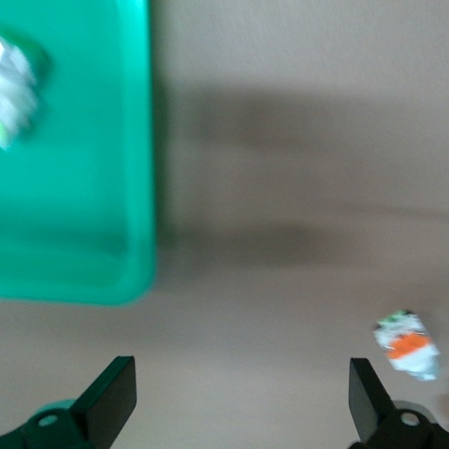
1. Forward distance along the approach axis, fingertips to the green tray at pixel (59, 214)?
11.3 centimeters
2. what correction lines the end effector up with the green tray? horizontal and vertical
Left 14.6 centimeters, up 6.3 centimeters
